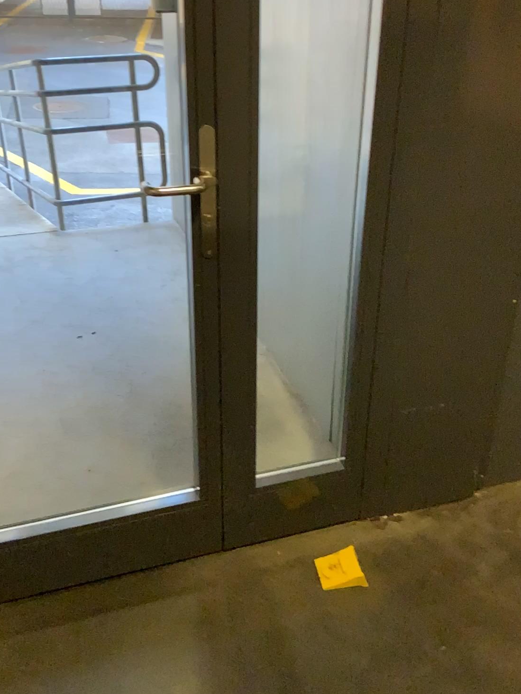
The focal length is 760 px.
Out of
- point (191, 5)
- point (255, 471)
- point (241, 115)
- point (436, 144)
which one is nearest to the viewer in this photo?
point (191, 5)

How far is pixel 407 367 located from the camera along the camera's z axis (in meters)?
1.98

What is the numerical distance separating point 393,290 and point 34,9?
2385 millimetres

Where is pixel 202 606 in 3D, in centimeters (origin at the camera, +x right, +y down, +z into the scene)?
(-15, 64, 192)

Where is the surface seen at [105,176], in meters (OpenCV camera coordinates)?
(-0.78, -0.86, 3.78)

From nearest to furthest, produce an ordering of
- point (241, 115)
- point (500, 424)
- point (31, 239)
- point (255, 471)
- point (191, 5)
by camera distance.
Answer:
point (191, 5) < point (241, 115) < point (255, 471) < point (500, 424) < point (31, 239)

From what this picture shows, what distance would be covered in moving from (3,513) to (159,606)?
0.59 meters

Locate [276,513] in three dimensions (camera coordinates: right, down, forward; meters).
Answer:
(0.04, 0.45, 2.09)

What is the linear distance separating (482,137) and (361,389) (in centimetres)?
69

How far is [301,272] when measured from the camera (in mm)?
2405

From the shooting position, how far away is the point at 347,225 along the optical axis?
202cm

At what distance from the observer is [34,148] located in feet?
11.4

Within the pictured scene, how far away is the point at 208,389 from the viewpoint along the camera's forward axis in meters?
1.82

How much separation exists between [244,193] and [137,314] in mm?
1746

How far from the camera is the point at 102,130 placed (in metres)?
3.71

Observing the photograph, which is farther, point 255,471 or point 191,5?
point 255,471

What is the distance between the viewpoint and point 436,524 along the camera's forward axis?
219 centimetres

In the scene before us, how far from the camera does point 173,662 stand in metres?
1.78

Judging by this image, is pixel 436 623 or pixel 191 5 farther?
pixel 436 623

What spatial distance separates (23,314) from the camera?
323cm

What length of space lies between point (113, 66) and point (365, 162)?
92.3 inches

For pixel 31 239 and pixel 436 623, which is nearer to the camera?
pixel 436 623

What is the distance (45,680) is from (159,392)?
1.16m
